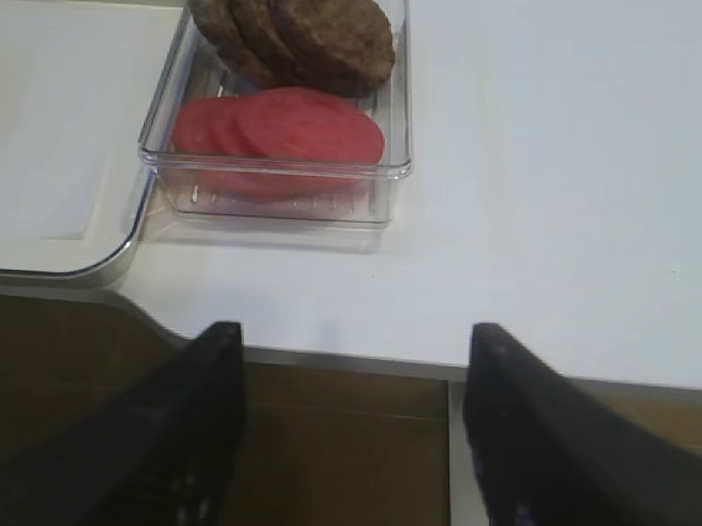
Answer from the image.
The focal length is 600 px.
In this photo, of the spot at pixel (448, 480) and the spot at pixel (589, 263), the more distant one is the spot at pixel (448, 480).
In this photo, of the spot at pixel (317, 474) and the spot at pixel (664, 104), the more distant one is the spot at pixel (317, 474).
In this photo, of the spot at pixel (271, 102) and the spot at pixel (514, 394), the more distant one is the spot at pixel (271, 102).
